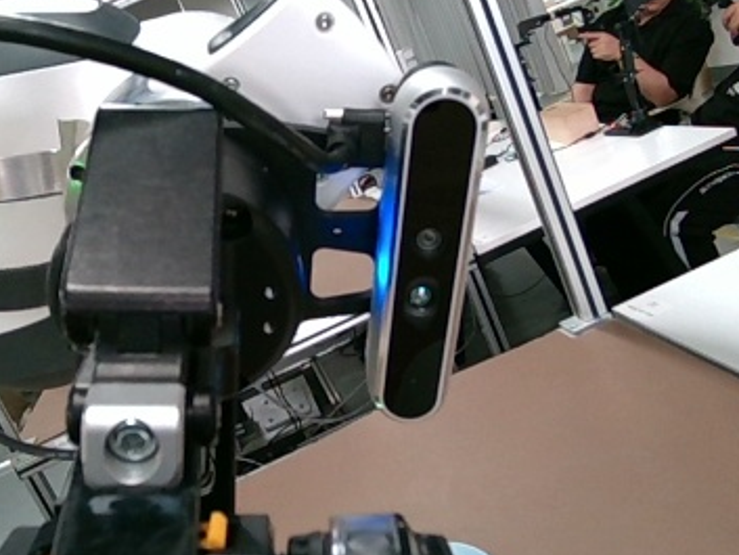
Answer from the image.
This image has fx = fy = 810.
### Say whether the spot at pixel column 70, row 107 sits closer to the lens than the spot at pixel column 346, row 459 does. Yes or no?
Yes.

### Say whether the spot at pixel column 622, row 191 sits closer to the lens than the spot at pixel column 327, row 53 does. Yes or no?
No.

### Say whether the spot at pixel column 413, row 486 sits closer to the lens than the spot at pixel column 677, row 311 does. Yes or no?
Yes.

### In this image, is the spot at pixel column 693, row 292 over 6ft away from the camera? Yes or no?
No.

